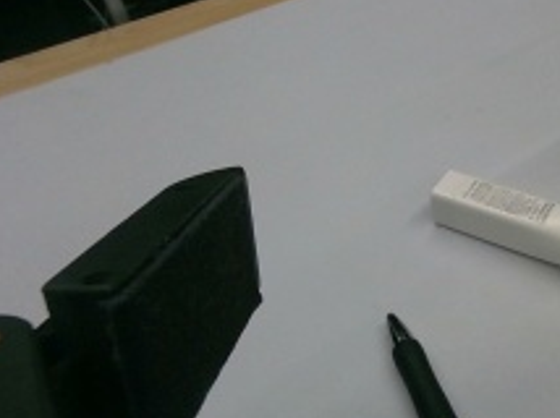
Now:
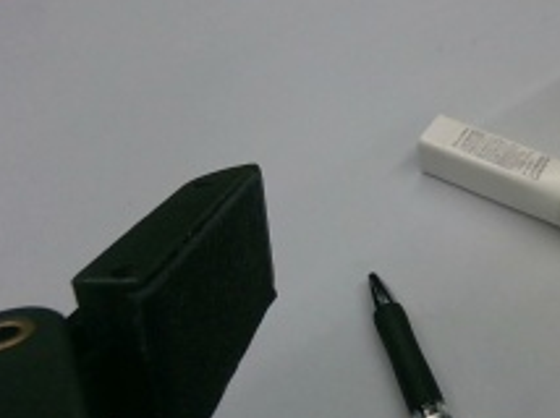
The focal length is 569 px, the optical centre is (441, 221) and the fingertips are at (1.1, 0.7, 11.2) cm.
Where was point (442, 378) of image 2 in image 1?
[460, 410]
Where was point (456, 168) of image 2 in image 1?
[467, 217]
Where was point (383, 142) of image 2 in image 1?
[396, 198]
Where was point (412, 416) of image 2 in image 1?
out of view
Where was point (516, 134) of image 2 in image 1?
[522, 187]
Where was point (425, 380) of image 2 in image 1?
[443, 409]
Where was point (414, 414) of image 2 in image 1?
out of view
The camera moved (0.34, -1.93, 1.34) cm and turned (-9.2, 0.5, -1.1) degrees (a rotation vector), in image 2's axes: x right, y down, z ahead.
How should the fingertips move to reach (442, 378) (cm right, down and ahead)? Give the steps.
In image 1: (460, 410)
Lens distortion: small
Without the rotation = (460, 410) rotated by (9.2, -0.5, 1.1) degrees = (452, 313)
Parallax in y = 313 - 378 = -65 px
Pixels from centre = 313 - 221 = 92 px
Depth = (focal length * move down - pixels from centre * move ahead) / parallax = (569 * (-1.93) - 92 * 1.34) / (-65) = (-1098.17 - 123.28) / (-65) = -1221.45 / (-65) = 18.8 cm
Right of the camera = (x - centre x) * depth / focal length = (442 - 441) * 18.8 / 569 = 0.0 cm
Down from the camera = (y - centre y) * depth / focal length = (378 - 221) * 18.8 / 569 = 5.2 cm
Offset = (right, down, depth) - fingertips = (0.0, 5.2, 18.8) - (1.1, 0.7, 11.2) = (-1.1, 4.5, 7.6) cm
Between the fingers? no
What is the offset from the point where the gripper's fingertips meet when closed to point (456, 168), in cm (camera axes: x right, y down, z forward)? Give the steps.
In image 1: (467, 217)
Lens distortion: small
Without the rotation = (467, 217) rotated by (9.2, -0.5, 1.1) degrees = (463, 125)
Parallax in y = 125 - 168 = -43 px
Pixels from centre = 125 - 221 = -96 px
Depth = (focal length * move down - pixels from centre * move ahead) / parallax = (569 * (-1.93) - (-96) * 1.34) / (-43) = (-1098.17 - (-128.64)) / (-43) = -969.53 / (-43) = 22.5 cm
Right of the camera = (x - centre x) * depth / focal length = (456 - 441) * 22.5 / 569 = 0.6 cm
Down from the camera = (y - centre y) * depth / focal length = (168 - 221) * 22.5 / 569 = -2.1 cm
Offset = (right, down, depth) - fingertips = (0.6, -2.1, 22.5) - (1.1, 0.7, 11.2) = (-0.5, -2.8, 11.3) cm
Between the fingers? no
